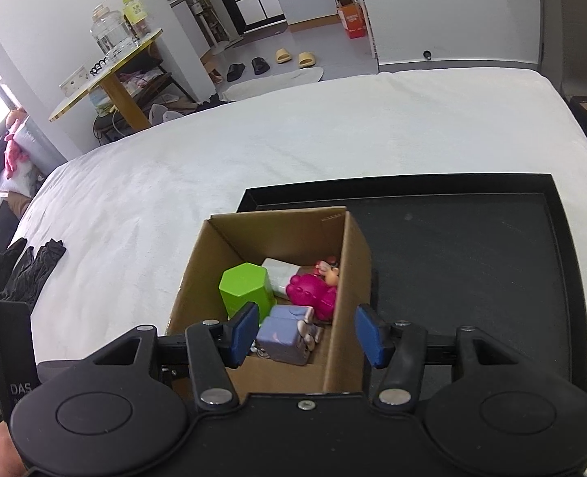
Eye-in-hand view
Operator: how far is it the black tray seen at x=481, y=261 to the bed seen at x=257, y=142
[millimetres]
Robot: 435 mm.
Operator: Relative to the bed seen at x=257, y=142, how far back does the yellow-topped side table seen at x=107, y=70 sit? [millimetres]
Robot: 174 mm.
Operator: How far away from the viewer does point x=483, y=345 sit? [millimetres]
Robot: 73 mm.
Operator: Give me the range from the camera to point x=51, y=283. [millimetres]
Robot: 575 mm.
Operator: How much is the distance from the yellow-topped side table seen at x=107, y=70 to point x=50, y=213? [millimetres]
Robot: 535 mm.
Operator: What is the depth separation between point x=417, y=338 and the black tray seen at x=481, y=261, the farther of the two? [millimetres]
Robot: 200 mm.
